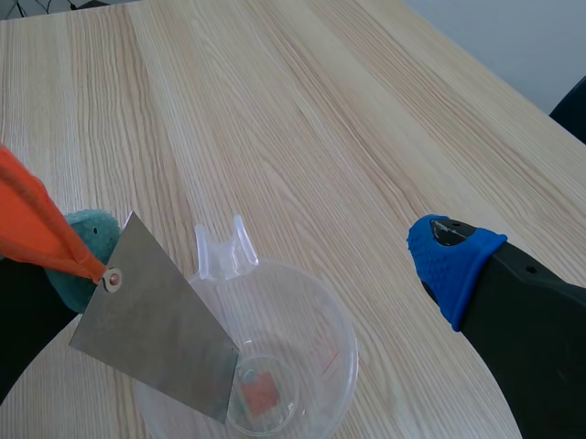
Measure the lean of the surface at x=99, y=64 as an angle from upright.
around 90 deg
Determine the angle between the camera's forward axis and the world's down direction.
around 35 deg
